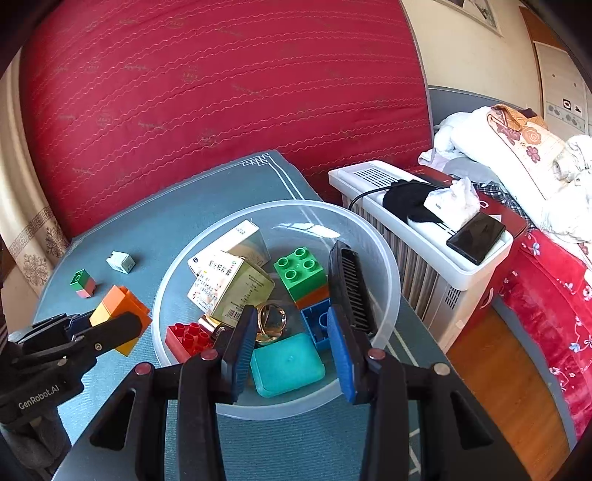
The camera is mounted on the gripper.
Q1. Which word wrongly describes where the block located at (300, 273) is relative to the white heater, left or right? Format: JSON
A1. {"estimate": "right"}

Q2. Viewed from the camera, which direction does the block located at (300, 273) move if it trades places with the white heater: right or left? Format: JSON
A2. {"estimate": "right"}

